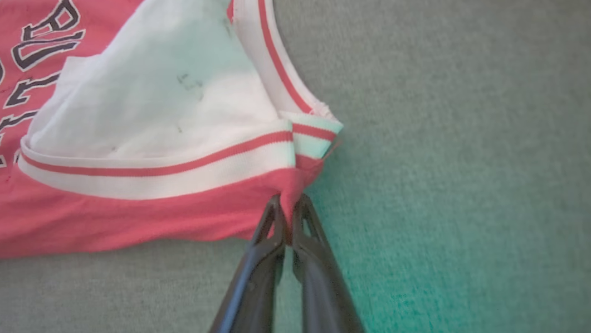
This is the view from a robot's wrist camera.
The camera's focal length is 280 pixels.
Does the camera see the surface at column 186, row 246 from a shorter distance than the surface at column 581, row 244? nope
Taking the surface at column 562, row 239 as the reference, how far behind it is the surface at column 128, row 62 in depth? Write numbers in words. one inch
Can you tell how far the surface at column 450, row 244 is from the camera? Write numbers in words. four inches
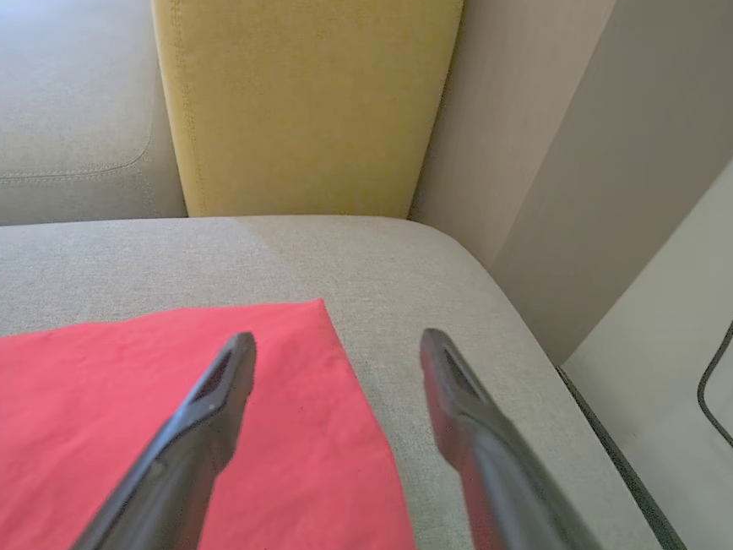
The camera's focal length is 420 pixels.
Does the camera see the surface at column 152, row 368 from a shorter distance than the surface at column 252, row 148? yep
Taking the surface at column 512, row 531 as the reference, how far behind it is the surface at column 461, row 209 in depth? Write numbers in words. seventeen inches
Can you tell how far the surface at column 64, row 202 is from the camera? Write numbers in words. nineteen inches
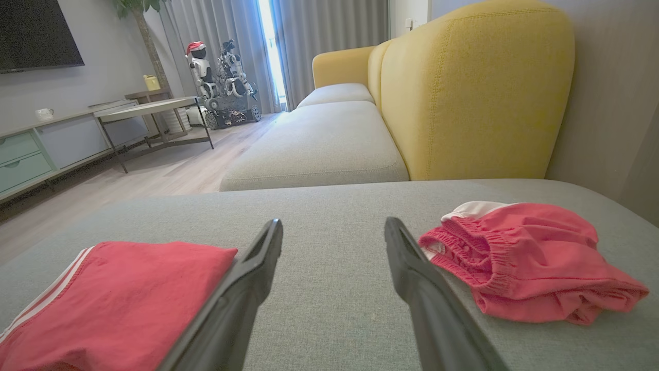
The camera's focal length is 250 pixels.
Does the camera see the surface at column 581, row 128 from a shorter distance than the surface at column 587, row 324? nope
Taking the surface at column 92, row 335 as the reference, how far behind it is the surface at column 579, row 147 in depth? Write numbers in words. eleven inches
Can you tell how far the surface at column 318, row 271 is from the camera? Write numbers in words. twelve inches
